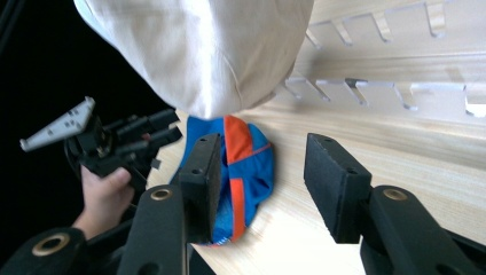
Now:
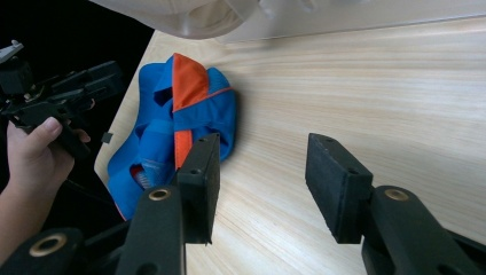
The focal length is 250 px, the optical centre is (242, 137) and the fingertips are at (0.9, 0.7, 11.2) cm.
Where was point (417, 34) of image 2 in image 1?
[401, 125]
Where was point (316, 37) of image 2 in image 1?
[332, 111]
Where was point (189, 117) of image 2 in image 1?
[240, 168]
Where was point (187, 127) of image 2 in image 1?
[239, 176]
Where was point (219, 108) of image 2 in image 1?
[262, 161]
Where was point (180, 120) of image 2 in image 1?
[233, 171]
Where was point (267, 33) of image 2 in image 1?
[295, 103]
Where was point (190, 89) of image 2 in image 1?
[239, 146]
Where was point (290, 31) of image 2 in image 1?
[312, 104]
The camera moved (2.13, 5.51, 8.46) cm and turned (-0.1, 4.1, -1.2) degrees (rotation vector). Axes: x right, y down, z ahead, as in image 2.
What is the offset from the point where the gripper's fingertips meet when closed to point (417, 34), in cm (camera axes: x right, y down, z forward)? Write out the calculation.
Same point in image 1: (401, 125)
Lens distortion: small
Corrected for the turn = (401, 125) rotated by (0.1, -4.1, 1.2) degrees = (377, 128)
Shift in y = 128 - 34 = 94 px
Pixels from centre = 128 - 137 = -9 px
Depth = (focal length · move down - pixels from centre · move ahead) / shift = (250 · 5.51 - (-9) · 8.46) / 94 = (1377.5 - (-76.14)) / 94 = 1453.64 / 94 = 15.5 cm
Right of the camera ≈ 11.0 cm
Down from the camera ≈ -6.4 cm
Offset = (right, down, depth) - fingertips = (11.0, -6.4, 15.5) - (0.9, 0.7, 11.2) = (10.1, -7.1, 4.3) cm
Between the fingers? no
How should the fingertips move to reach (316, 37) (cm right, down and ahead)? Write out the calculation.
Same point in image 1: (332, 111)
Lens distortion: small
Corrected for the turn = (332, 111) rotated by (0.1, -4.1, 1.2) degrees = (313, 113)
Shift in y = 113 - 37 = 76 px
Pixels from centre = 113 - 137 = -24 px
Depth = (focal length · move down - pixels from centre · move ahead) / shift = (250 · 5.51 - (-24) · 8.46) / 76 = (1377.5 - (-203.04)) / 76 = 1580.54 / 76 = 20.8 cm
Right of the camera = (x - centre x) · depth / focal length = (316 - 242) · 20.8 / 250 = 6.2 cm
Down from the camera = (y - centre y) · depth / focal length = (37 - 137) · 20.8 / 250 = -8.3 cm
Offset = (right, down, depth) - fingertips = (6.2, -8.3, 20.8) - (0.9, 0.7, 11.2) = (5.3, -9.0, 9.6) cm
Between the fingers? no
